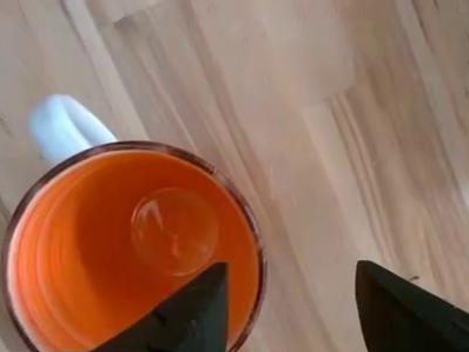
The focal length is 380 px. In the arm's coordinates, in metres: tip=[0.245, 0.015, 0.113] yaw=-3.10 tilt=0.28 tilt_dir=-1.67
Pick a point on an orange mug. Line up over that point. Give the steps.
Orange mug: pixel (133, 216)
Where the gripper would land: (268, 226)
Error right in the image: about -0.076 m
Error up in the image: about 0.008 m
Image right, in the arm's axes = (cos(yaw), sin(yaw)) = (cos(-3.10), sin(-3.10)) = (-0.999, -0.042)
Image up, in the arm's axes = (-sin(yaw), cos(yaw)) = (0.042, -0.999)
Move = error right * image right + error up * image up = -0.076 * (-0.999, -0.042) + 0.008 * (0.042, -0.999) = (0.076, -0.005) m
New position = tip + move = (0.245, 0.015) + (0.076, -0.005) = (0.321, 0.010) m
Length of the move = sqrt(0.076^2 + (-0.005)^2) = 0.076 m
Lined up already (within 0.02 m)? 0.076 >= 0.02, so no
